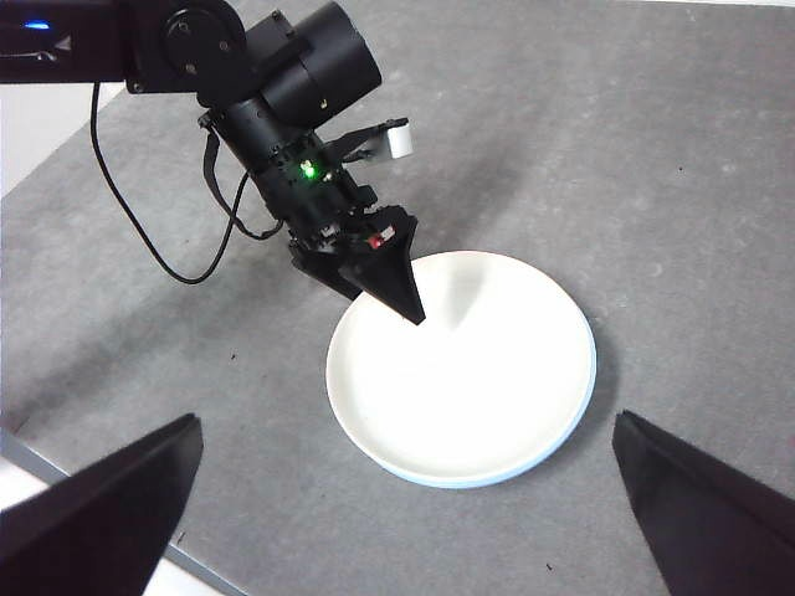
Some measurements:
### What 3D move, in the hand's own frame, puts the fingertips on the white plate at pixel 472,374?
5.2 cm right, 15.0 cm down, 29.3 cm forward

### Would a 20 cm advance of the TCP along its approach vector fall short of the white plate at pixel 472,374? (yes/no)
Yes

